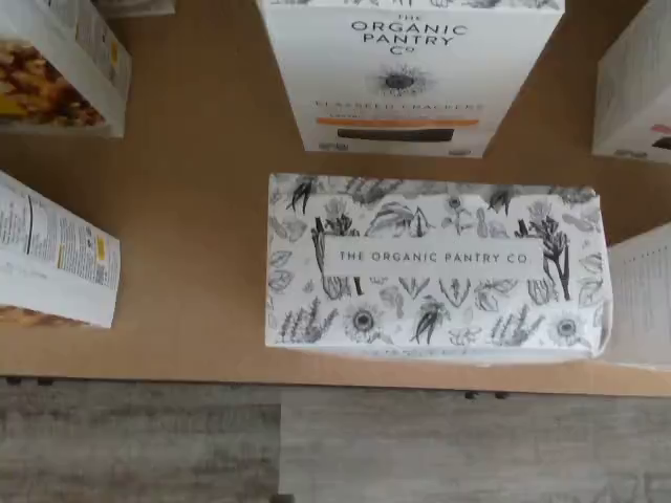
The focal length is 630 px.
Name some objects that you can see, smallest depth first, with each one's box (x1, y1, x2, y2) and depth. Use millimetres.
1. white floral cracker box: [266, 174, 612, 364]; 222 mm
2. white floral cracker box: [257, 0, 564, 157]; 309 mm
3. white floral cracker box: [0, 0, 131, 137]; 342 mm
4. white floral cracker box: [593, 0, 671, 163]; 358 mm

